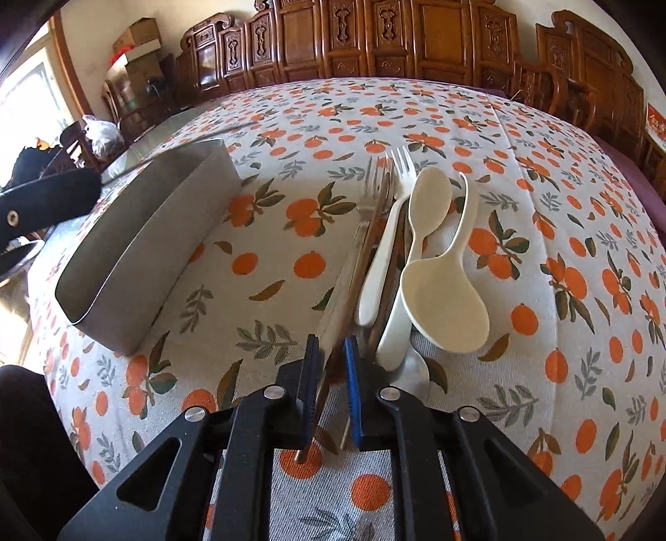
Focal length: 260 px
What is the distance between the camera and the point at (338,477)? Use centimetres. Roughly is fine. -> Around 9 centimetres
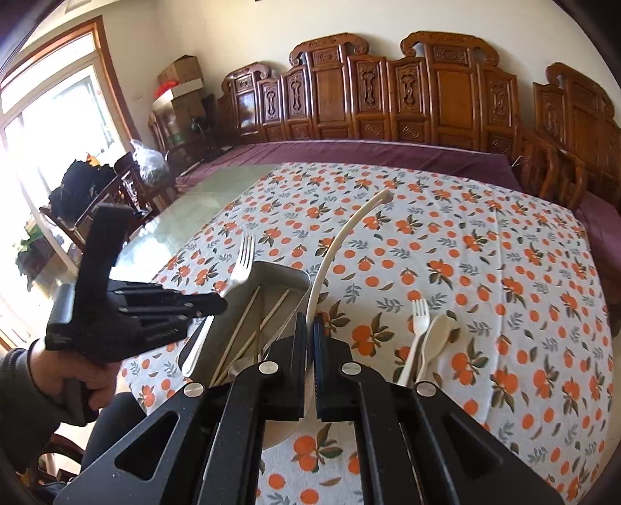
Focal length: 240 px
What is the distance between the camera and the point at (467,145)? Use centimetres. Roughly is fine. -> Around 89 centimetres
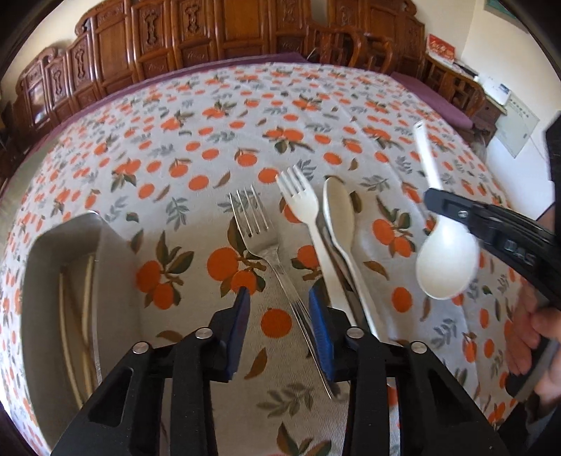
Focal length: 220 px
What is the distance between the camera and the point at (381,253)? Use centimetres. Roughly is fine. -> Around 17 centimetres
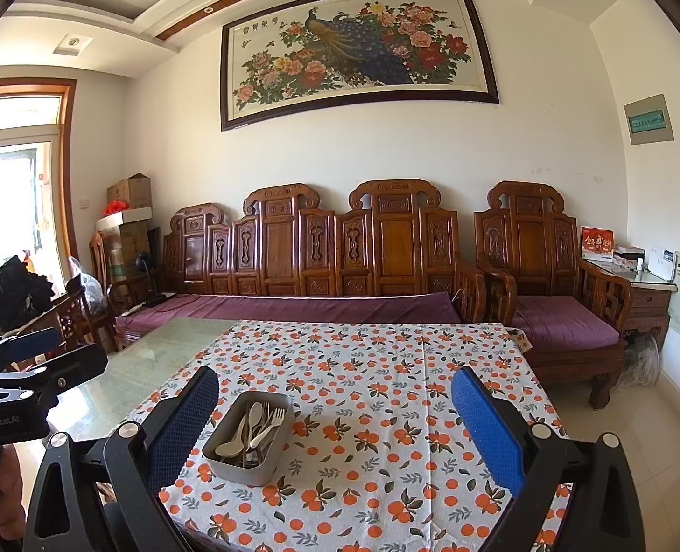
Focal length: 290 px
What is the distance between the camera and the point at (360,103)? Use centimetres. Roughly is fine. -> Around 149 centimetres
